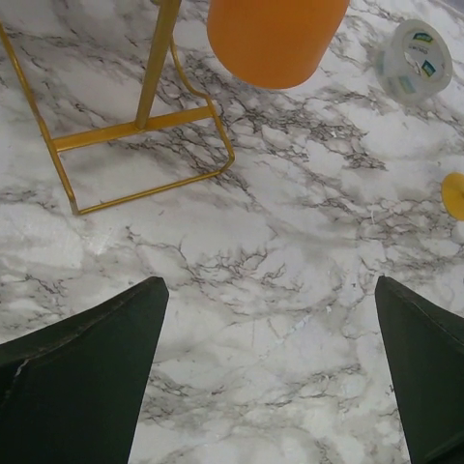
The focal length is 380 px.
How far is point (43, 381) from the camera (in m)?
0.073
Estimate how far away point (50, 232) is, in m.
0.341
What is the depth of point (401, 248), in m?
0.512
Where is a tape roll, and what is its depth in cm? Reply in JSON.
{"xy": [406, 74], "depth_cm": 51.4}
